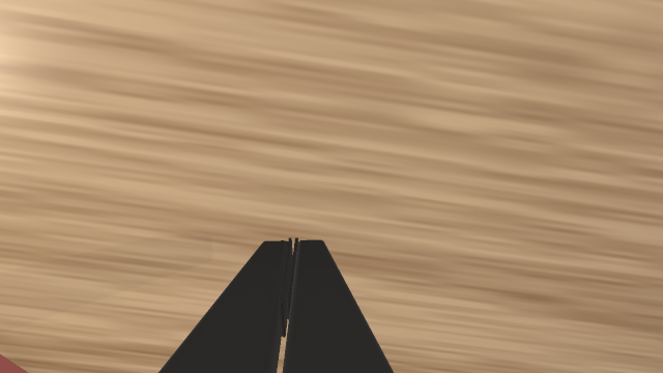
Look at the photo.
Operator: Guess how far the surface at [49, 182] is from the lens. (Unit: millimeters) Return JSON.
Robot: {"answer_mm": 119}
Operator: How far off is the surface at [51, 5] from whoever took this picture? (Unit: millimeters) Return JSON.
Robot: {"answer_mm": 99}
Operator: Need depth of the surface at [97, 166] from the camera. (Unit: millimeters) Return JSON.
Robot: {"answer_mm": 116}
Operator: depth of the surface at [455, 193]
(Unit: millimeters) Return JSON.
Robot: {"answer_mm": 118}
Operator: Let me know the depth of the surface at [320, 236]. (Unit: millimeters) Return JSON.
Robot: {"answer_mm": 125}
